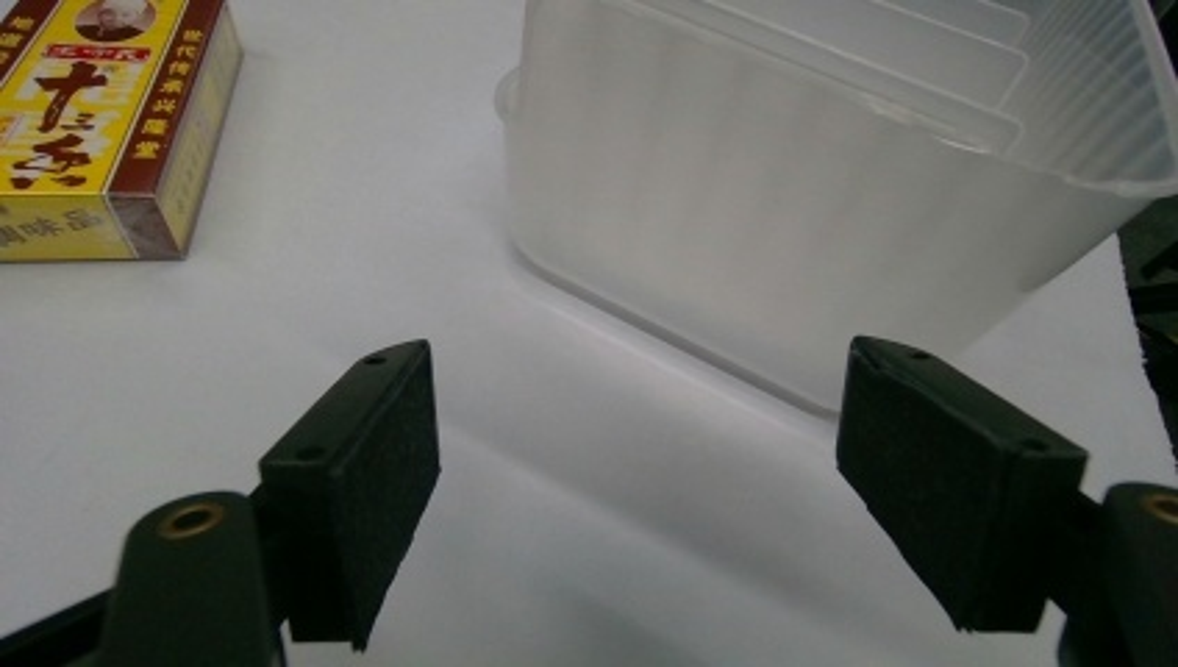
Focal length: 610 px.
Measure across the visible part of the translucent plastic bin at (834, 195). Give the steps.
True span ≈ 13.9 cm
Opposite edges: (507, 207), (1143, 207)
Span in the image = 1143 − 507 = 636 px
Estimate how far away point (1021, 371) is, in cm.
20.6
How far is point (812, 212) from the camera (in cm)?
12.6
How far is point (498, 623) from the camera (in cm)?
13.0
